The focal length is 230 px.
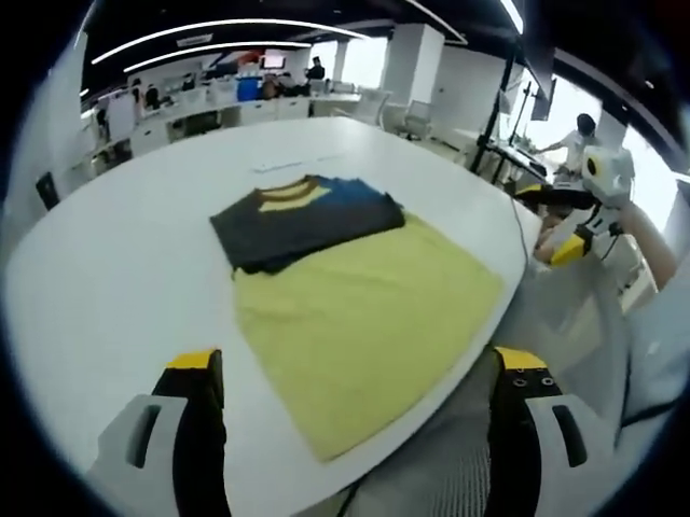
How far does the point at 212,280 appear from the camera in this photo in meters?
0.26

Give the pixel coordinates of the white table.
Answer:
[129, 248]

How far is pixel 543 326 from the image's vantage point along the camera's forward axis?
0.890ft

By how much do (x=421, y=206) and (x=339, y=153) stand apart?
0.33 metres

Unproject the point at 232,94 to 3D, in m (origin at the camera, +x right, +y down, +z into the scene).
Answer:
(-1.255, -1.635, 1.633)

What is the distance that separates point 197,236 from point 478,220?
1.893 ft

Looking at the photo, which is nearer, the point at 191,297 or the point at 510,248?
the point at 191,297

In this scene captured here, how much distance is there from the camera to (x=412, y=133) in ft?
10.49

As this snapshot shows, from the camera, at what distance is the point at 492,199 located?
607mm

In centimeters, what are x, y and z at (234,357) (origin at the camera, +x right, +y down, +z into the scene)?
(-12.4, 10.4, 19.3)

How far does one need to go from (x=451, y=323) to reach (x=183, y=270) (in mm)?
369

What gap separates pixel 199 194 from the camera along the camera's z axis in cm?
39.7

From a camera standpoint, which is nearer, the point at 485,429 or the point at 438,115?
the point at 485,429

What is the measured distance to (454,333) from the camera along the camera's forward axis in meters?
0.26

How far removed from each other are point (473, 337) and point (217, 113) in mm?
3475

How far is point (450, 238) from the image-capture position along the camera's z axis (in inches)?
15.88

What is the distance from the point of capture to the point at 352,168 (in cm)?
57.1

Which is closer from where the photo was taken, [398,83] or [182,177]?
[182,177]
